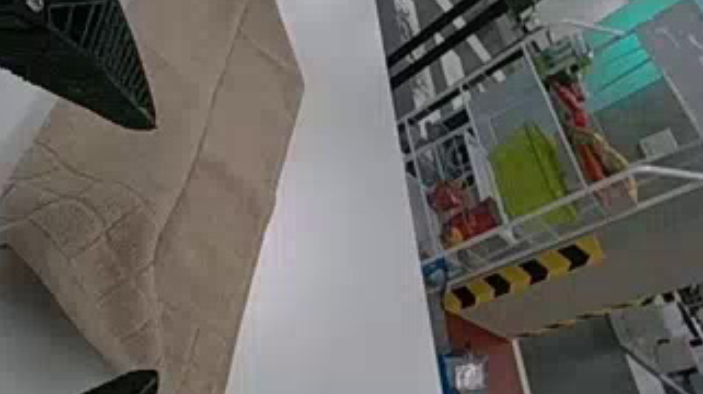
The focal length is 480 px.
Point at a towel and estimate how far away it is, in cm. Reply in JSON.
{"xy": [134, 211], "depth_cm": 32.1}
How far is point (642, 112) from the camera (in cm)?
215.2
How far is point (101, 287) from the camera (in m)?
0.291
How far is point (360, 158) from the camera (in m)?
0.643
